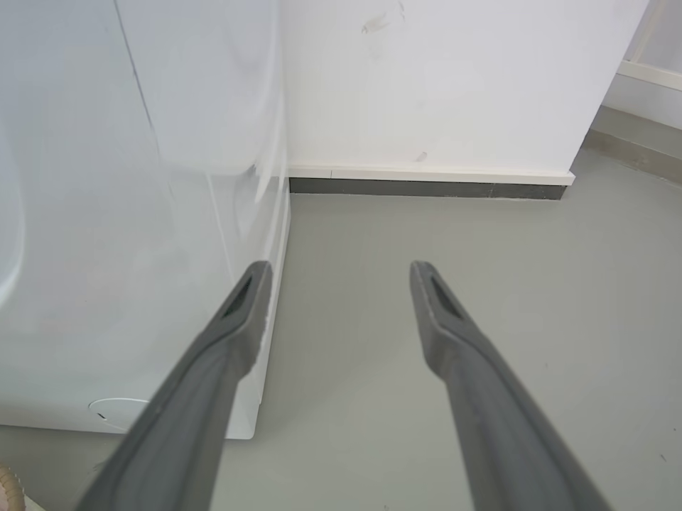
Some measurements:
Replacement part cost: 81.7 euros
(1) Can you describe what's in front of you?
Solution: I'm looking down at a plain grey floor, with a glossy white appliance-like unit on the left. A white panel with a few scuff marks stands at the back, above a dark strip along its base. My two grey gripper fingers reach in from the bottom of the view.
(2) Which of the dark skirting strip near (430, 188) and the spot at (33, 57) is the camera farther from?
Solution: the dark skirting strip near (430, 188)
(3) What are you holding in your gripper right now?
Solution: Nothing, it's empty.
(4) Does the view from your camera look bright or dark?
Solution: It looks bright, with fairly even lighting across the scene.
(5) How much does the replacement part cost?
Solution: The replacement part costs 81.7 euros.
